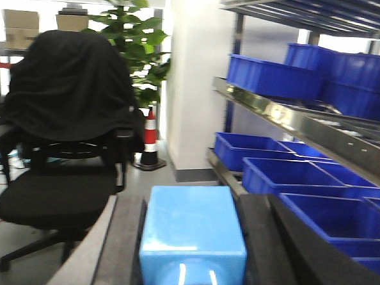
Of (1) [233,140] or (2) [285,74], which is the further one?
(1) [233,140]

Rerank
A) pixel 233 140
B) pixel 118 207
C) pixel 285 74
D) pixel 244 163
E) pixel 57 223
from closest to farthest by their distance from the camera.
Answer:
1. pixel 118 207
2. pixel 57 223
3. pixel 285 74
4. pixel 244 163
5. pixel 233 140

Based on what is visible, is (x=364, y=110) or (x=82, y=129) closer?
(x=364, y=110)

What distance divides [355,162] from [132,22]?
212.2 centimetres

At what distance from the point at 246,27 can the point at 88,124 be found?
1.286 meters

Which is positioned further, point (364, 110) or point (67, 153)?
point (67, 153)

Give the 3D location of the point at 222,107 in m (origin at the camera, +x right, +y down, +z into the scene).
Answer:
(0.247, -0.261, 2.390)

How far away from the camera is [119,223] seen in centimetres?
9.3

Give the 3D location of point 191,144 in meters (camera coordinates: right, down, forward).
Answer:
(0.006, 0.015, 2.465)

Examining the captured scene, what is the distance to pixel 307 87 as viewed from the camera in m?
1.650

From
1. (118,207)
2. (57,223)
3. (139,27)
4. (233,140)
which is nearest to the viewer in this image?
(118,207)

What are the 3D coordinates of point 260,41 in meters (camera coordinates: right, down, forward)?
(0.502, -0.721, 2.256)

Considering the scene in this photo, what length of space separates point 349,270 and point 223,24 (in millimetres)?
2297

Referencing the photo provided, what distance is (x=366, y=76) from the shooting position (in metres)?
1.431

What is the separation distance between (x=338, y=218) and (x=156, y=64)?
1955 millimetres

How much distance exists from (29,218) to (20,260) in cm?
47.5

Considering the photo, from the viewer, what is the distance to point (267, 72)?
62.20 inches

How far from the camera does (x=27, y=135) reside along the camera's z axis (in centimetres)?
162.1

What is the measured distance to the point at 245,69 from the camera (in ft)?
5.619

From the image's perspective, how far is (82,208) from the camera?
1372 mm

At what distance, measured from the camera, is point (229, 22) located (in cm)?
219.5

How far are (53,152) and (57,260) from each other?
0.551 m

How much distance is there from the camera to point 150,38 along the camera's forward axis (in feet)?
8.601
